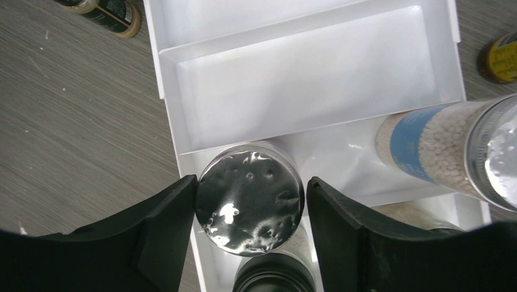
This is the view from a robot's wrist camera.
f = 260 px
sideways offset of the slim amber bottle at pixel x=498, y=55 from fingertips (mm) ... 215 to the right
side offset from the gripper to the jar at pixel x=447, y=143 (mm) ... 112 to the right
fingertip approach offset of the slim amber bottle at pixel x=498, y=55 (mm) ... 126
approach-axis distance from the fingertips to the jar at pixel x=447, y=143 (mm) ... 15
